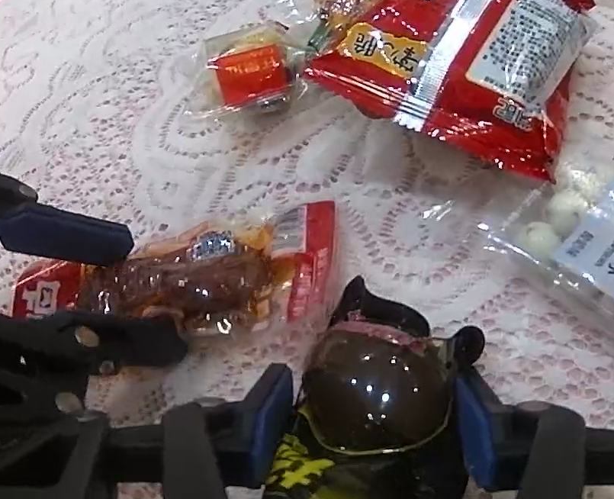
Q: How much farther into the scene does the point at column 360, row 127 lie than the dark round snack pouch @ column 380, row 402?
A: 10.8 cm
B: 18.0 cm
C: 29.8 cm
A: A: 10.8 cm
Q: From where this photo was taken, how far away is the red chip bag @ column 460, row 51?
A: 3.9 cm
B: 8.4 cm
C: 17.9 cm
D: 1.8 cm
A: C: 17.9 cm
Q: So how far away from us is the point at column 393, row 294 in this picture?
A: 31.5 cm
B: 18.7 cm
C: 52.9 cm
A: B: 18.7 cm
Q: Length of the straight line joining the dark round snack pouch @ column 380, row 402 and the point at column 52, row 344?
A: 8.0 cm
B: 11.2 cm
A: A: 8.0 cm
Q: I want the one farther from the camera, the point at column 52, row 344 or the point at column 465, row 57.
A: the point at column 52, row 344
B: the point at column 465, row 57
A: B: the point at column 465, row 57
